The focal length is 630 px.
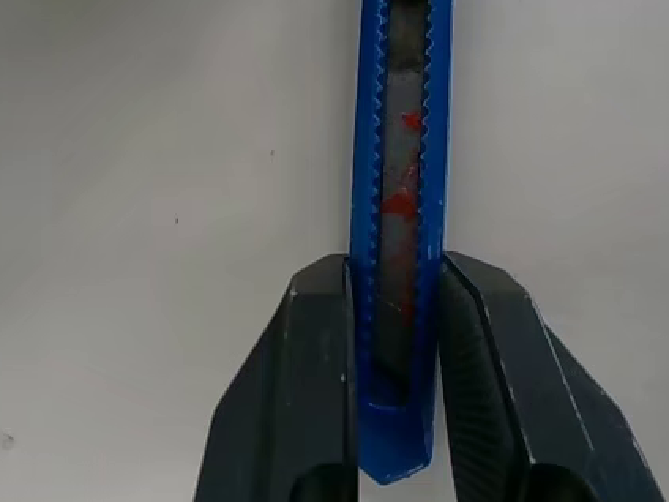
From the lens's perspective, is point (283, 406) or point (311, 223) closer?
point (283, 406)

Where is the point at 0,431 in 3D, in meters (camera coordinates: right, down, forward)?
(-0.057, 0.031, 0.109)

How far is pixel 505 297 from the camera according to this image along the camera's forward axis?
0.076 metres

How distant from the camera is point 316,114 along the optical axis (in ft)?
0.341

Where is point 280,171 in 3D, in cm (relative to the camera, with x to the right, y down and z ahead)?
(-0.9, -1.3, 10.3)

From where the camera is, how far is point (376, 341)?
0.314 ft

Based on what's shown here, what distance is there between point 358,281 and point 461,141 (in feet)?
0.104

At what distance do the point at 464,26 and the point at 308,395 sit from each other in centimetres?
7.4

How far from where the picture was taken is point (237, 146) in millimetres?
105

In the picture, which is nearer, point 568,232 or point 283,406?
point 283,406

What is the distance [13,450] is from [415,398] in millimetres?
70

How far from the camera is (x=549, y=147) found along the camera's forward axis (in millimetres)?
103

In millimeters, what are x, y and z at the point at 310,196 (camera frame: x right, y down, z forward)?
(-4, -9, 101)

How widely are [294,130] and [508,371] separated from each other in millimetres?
56

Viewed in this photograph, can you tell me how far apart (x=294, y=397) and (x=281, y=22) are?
0.068m

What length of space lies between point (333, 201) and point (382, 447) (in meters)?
0.039

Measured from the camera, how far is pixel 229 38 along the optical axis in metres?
0.107

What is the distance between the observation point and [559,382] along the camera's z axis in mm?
65

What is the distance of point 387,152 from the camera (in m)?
0.098

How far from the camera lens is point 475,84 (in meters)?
0.107

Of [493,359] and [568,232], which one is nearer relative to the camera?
[493,359]
